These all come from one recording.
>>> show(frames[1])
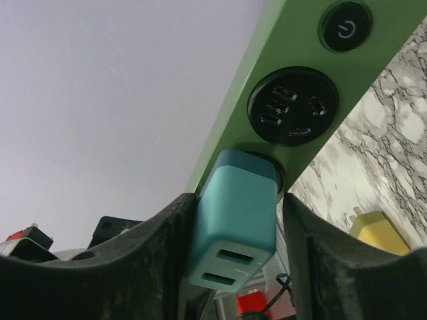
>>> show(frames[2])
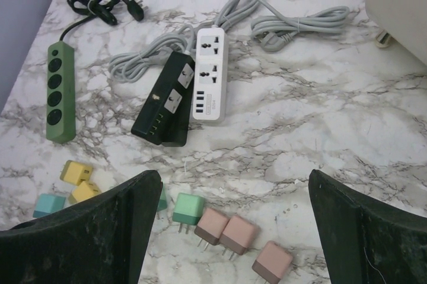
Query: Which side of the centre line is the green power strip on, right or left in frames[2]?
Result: left
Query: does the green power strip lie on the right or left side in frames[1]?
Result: right
